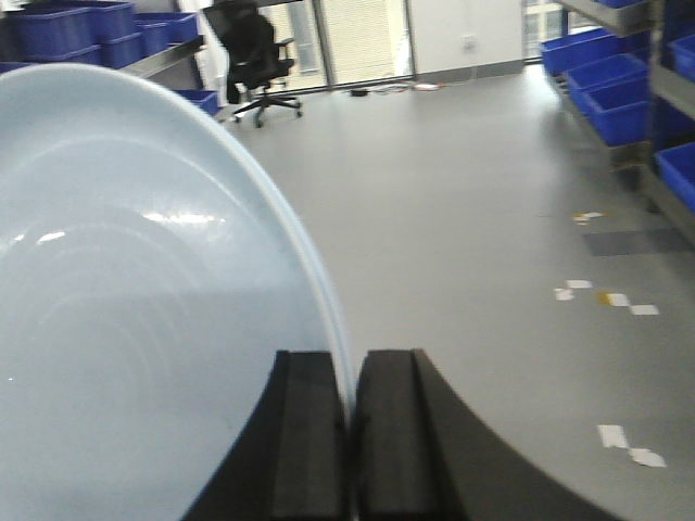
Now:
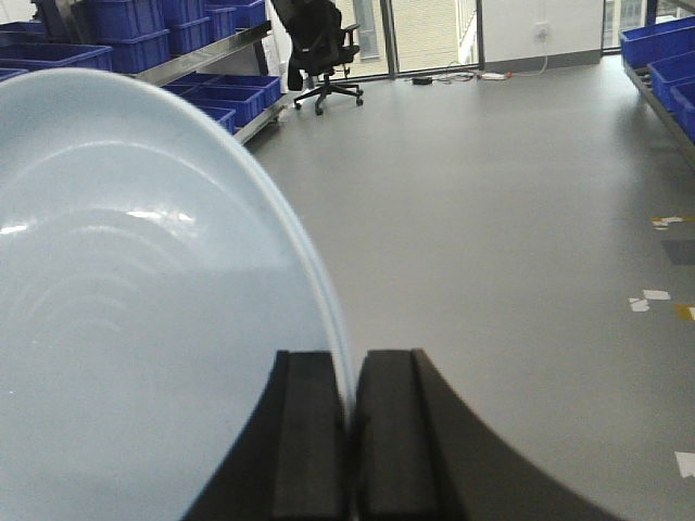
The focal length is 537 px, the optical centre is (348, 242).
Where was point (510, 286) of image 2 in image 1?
[449, 283]
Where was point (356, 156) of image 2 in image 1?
[298, 167]
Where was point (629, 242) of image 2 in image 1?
[554, 237]
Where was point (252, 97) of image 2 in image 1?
hidden
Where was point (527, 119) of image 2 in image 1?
[459, 127]
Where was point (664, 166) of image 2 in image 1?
[583, 166]
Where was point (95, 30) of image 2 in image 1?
[21, 48]
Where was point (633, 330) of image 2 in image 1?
[560, 317]
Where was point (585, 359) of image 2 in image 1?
[518, 347]
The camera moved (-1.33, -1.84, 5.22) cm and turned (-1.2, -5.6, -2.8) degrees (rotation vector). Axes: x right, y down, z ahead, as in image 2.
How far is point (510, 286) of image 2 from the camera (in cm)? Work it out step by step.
Same point in image 1: (449, 283)
Lens distortion: small
Without the rotation = (449, 283) rotated by (1.2, 5.6, 2.8) degrees = (502, 279)
Shift in x = 502 - 510 = -8 px, too small to triangulate
Depth ≈ 183.3 cm
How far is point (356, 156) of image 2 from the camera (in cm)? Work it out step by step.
Same point in image 1: (298, 167)
Lens distortion: small
Without the rotation = (298, 167) rotated by (1.2, 5.6, 2.8) degrees = (355, 155)
Shift in x = 355 - 356 = -1 px, too small to triangulate
Depth ≈ 332.5 cm
